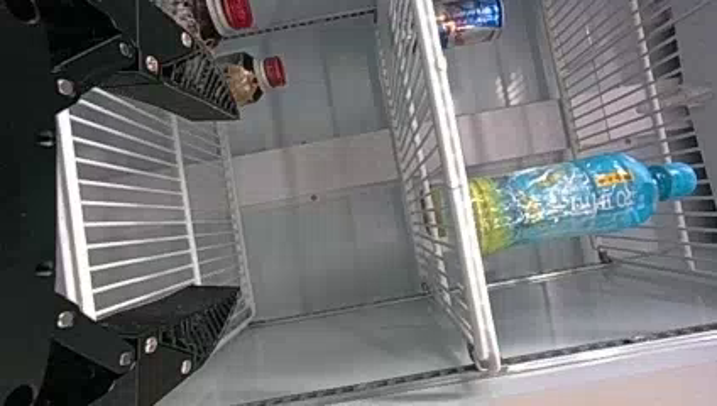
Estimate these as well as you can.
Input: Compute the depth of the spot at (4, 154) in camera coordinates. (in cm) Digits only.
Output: 7.9
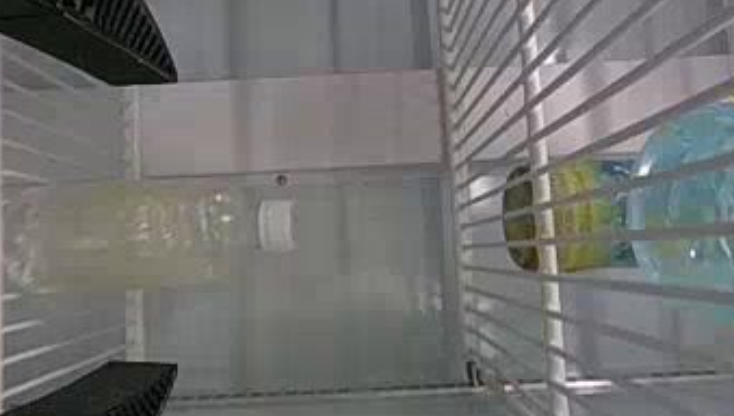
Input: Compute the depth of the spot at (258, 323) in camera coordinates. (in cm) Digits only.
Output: 40.8
